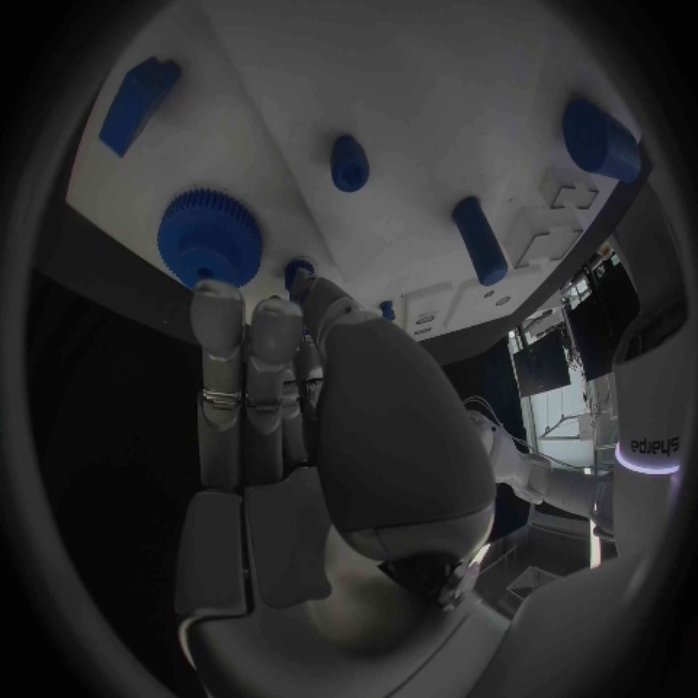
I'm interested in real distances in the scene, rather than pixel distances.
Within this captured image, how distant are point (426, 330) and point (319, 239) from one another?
21.2 centimetres

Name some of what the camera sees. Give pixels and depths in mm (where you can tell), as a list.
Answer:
- blue toothed gear [208,234]: 75 mm
- small blue stud [300,269]

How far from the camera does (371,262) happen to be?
0.12 m

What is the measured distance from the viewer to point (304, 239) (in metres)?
0.11

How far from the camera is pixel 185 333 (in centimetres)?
18.4

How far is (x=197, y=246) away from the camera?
2.88 inches

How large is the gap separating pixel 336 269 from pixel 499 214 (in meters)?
0.13

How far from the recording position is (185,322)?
0.17m

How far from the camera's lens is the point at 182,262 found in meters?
0.07

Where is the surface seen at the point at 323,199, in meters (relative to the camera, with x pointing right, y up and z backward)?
(-0.010, 0.053, -0.078)

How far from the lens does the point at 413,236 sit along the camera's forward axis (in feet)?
0.34

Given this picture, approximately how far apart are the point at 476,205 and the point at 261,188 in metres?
0.11

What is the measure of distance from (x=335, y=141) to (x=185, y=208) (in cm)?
7.1

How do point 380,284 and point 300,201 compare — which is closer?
point 300,201

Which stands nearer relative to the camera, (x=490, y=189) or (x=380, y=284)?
(x=490, y=189)

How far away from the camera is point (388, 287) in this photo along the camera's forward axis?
6.94 inches

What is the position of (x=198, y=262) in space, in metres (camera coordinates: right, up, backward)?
(-0.076, 0.036, -0.080)

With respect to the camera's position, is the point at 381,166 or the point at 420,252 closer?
the point at 381,166
